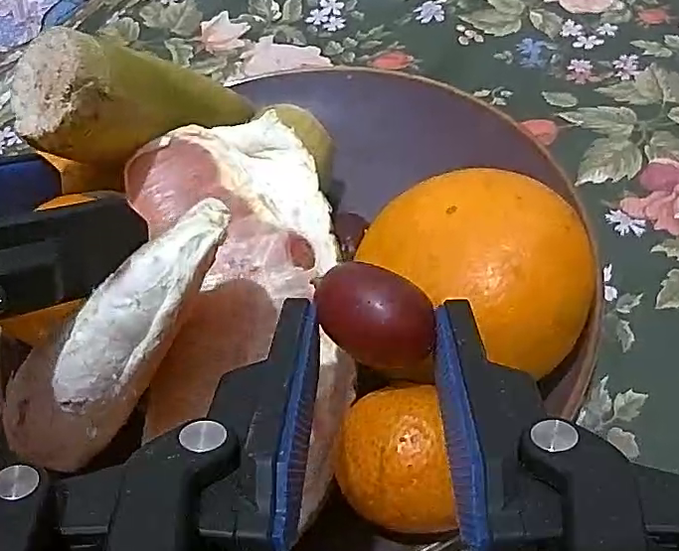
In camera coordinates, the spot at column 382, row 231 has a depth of 16 cm.
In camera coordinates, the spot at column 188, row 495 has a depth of 7 cm.
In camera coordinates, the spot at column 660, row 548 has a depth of 6 cm.
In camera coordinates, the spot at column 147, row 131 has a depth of 16 cm.
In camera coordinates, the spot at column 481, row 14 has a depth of 30 cm.
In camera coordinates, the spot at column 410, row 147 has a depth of 22 cm.
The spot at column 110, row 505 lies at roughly 7 cm from the camera.
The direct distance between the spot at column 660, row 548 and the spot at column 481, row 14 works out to 30 cm.
